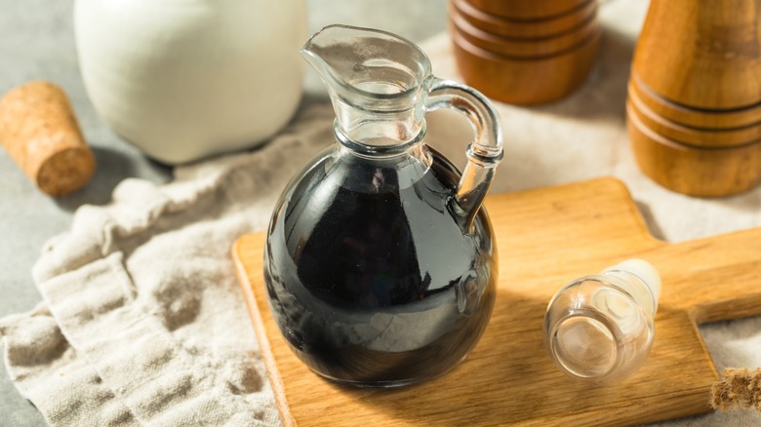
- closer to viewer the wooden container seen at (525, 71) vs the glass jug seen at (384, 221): The glass jug.
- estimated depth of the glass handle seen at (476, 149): 51.7 centimeters.
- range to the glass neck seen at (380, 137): 52.1 centimeters.
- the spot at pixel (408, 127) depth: 51.7 centimeters.
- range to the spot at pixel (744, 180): 69.3 centimeters.
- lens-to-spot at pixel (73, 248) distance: 64.1 centimeters.
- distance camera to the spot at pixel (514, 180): 70.8 centimeters.
